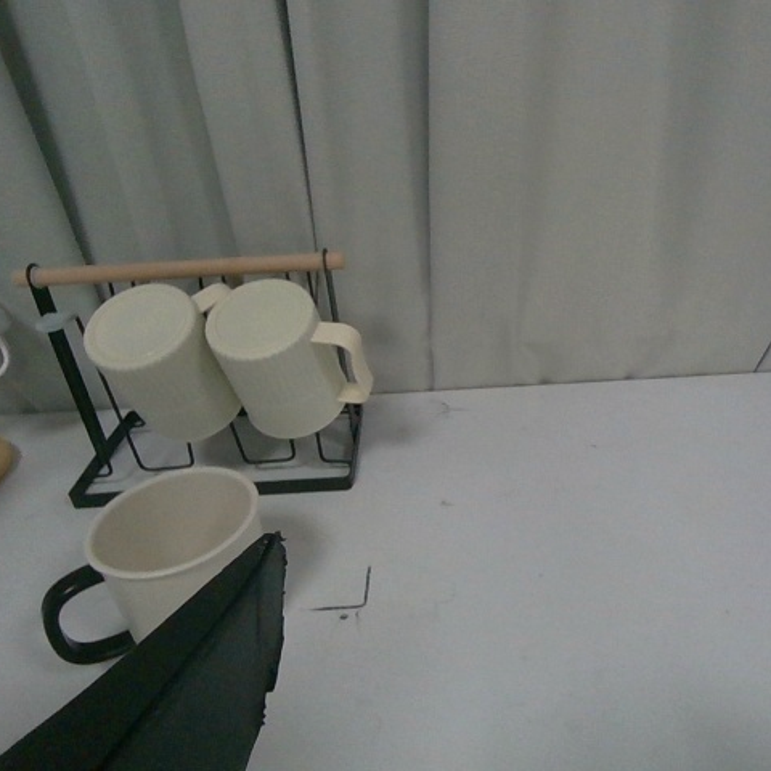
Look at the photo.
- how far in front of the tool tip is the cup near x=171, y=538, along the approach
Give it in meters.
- approximately 0.231 m
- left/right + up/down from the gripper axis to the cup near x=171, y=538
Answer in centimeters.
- 20.0 cm left, then 21.6 cm down
